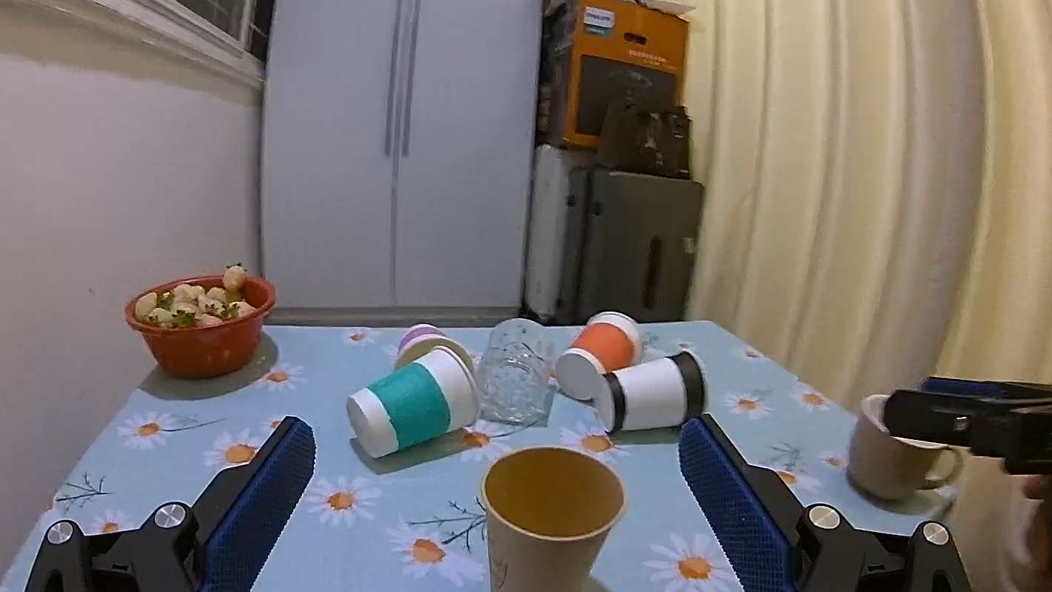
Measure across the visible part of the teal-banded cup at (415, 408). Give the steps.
True size: about 6.1 cm
Edge pixels: (397, 368), (429, 439)
Size in pixels = sqrt((429 - 397)^2 + (439 - 368)^2) = 78 px
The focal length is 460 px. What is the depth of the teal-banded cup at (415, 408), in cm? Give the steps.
Depth = focal length * true size / size in pixels = 460 * 6.1 / 78 = 36.0 cm
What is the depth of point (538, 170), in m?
1.66
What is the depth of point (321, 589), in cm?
21.1
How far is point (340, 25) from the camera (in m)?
1.36
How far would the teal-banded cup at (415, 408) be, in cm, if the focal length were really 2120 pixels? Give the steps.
Depth = focal length * true size / size in pixels = 2120 * 6.1 / 78 = 165.8 cm
